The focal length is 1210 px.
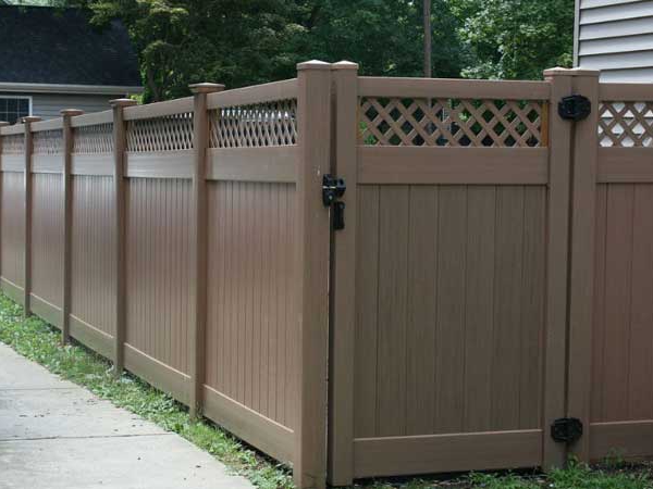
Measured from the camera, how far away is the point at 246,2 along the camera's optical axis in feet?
108

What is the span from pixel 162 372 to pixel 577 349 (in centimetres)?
307

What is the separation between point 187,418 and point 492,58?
103 feet

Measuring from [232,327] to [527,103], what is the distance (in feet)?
6.77

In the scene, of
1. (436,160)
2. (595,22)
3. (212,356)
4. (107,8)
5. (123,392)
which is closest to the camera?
(436,160)

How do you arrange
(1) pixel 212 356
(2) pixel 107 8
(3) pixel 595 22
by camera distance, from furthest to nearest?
(2) pixel 107 8 > (3) pixel 595 22 > (1) pixel 212 356

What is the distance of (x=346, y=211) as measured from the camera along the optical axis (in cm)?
564

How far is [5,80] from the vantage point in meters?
32.6

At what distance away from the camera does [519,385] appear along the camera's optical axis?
6020 mm

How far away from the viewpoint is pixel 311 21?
41.8 meters

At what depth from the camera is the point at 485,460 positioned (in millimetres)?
5968

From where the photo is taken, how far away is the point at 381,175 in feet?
18.6

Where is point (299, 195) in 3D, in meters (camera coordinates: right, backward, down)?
(-0.12, -5.62, -0.23)

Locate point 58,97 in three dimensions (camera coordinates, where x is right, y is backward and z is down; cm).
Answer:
(-743, -3335, -408)

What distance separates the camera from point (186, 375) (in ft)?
24.6

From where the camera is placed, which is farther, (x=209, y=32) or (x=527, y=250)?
(x=209, y=32)

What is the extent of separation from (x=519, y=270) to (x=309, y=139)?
4.17ft

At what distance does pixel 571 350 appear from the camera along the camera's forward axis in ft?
19.9

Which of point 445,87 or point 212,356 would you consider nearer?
point 445,87

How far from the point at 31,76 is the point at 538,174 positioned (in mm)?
28846

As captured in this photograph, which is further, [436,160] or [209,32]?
[209,32]

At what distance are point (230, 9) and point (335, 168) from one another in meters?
28.4

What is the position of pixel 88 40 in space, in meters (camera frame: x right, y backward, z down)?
(-6.99, -35.41, -6.00)
